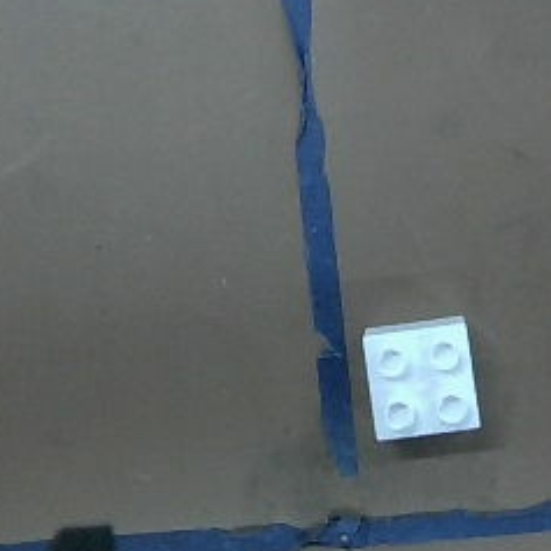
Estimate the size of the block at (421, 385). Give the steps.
Physical size ≈ 3.3 cm
Endpoints: (413, 324), (429, 434)
Size in pixels = √((429 - 413)² + (434 - 324)²) = 111 px
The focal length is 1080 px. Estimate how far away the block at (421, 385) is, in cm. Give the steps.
Distance from the camera = focal length × physical size / size in pixels = 1080 × 3.3 / 111 = 32.1 cm
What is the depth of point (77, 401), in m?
0.352
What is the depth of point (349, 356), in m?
0.346
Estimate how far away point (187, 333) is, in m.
0.350
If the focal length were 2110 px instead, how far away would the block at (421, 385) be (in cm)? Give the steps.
Distance from the camera = focal length × physical size / size in pixels = 2110 × 3.3 / 111 = 62.7 cm
